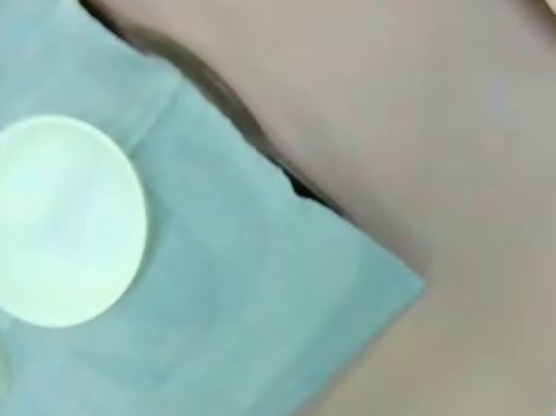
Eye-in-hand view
Prompt: If I'm looking through this camera, how far away is the spot at pixel (487, 20) in meters? Roughly is fine. Format: JSON
Response: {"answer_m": 0.38}

Prompt: If I'm looking through this camera, how far away is the spot at pixel (253, 369) in meters? Roughly is fine. Format: JSON
Response: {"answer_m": 0.38}

Prompt: If I'm looking through this camera, how far away is the spot at pixel (442, 220) in meters? Roughly is fine. Format: JSON
Response: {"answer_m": 0.39}

Prompt: If I'm looking through this camera, how far away is the spot at pixel (362, 8) in meters? Roughly is fine. Format: JSON
Response: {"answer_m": 0.38}

Prompt: If I'm looking through this camera, how far away is the spot at pixel (6, 215) in meters? Roughly is fine. Format: JSON
Response: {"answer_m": 0.36}

